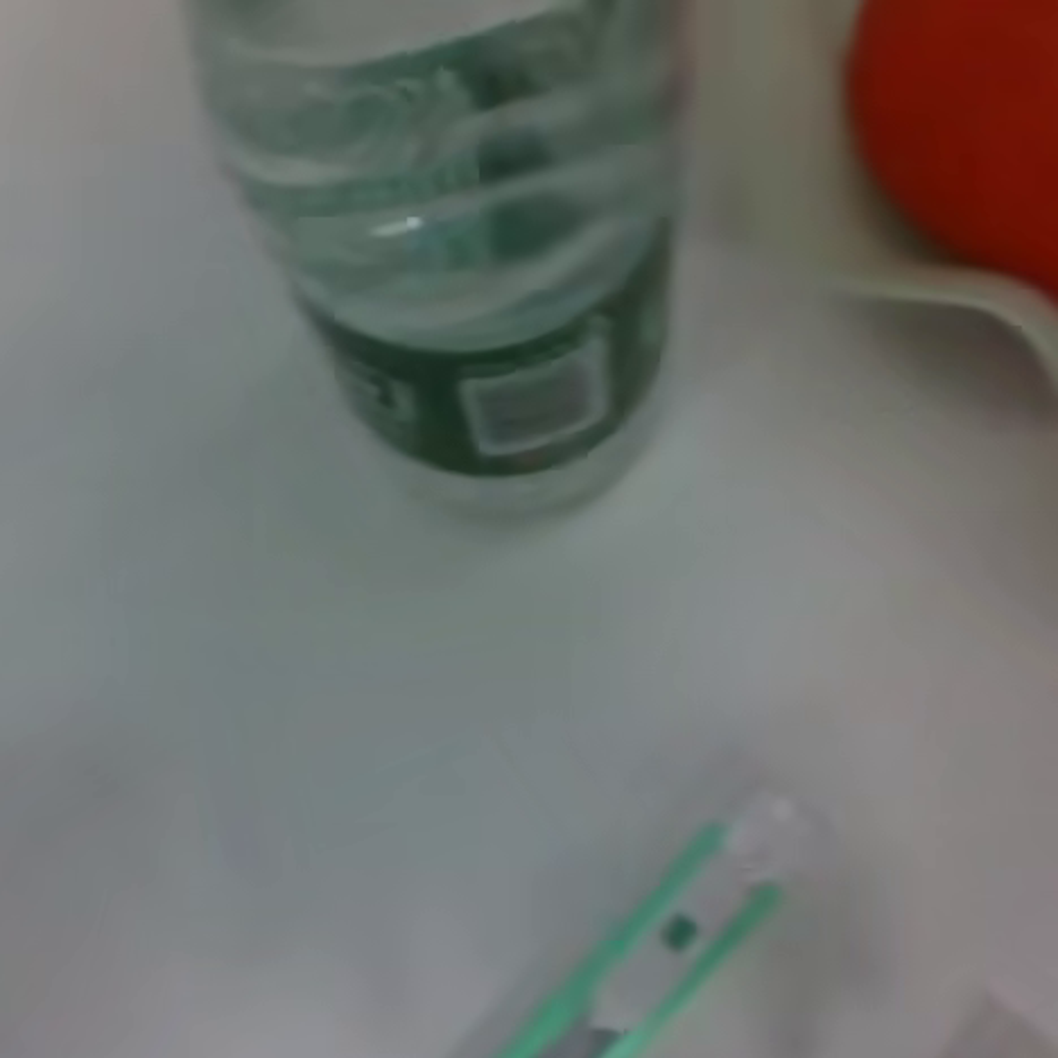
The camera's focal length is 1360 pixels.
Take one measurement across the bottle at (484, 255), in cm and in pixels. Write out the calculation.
True span ≈ 5.4 cm
Edge pixels: (272, 255), (670, 255)
Span in the image = 670 - 272 = 398 px
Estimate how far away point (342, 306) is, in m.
0.18
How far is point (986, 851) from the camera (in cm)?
22.6
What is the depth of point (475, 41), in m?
0.14
